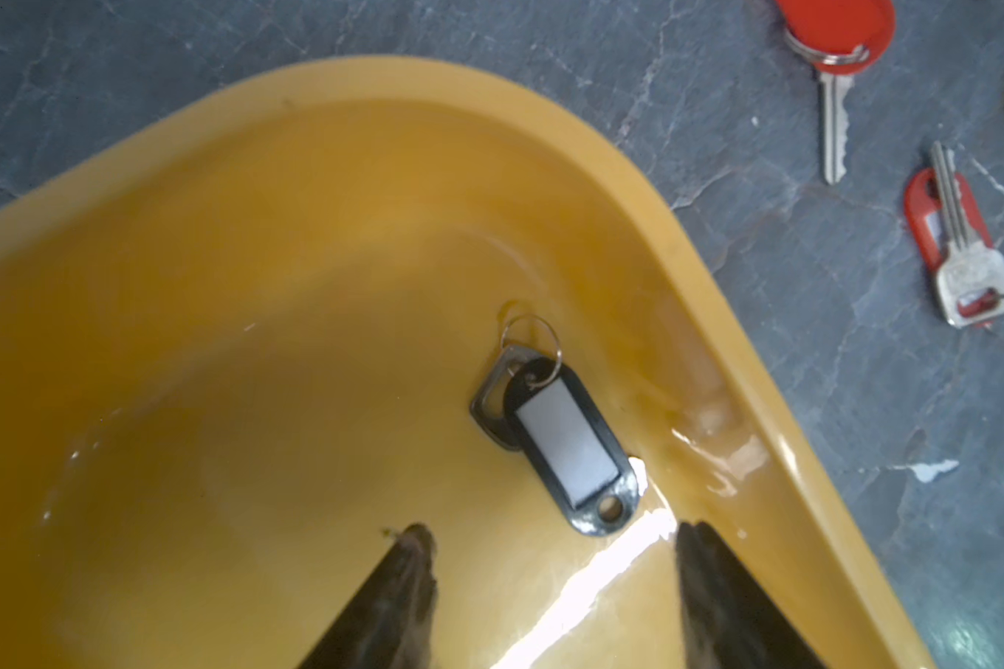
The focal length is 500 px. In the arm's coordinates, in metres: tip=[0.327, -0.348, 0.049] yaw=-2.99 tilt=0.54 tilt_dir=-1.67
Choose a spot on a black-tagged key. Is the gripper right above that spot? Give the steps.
Black-tagged key: at (557, 424)
Spot straight below the gripper: (536, 476)
Error right in the image ≈ 0.005 m
Error up in the image ≈ 0.013 m
Image right, in the arm's axes = (cos(yaw), sin(yaw)) = (cos(-2.99), sin(-2.99)) = (-0.989, -0.151)
Image up, in the arm's axes = (-sin(yaw), cos(yaw)) = (0.151, -0.989)
Move = error right × image right + error up × image up = 0.005 × (-0.989, -0.151) + 0.013 × (0.151, -0.989) = (-0.003, -0.014) m
Goal = tip + move = (0.327, -0.348) + (-0.003, -0.014) = (0.324, -0.362) m
Distance to move = √((-0.003)² + (-0.014)²) = 0.014 m
Lined up (within 0.02 m)? 0.014 < 0.02, so yes
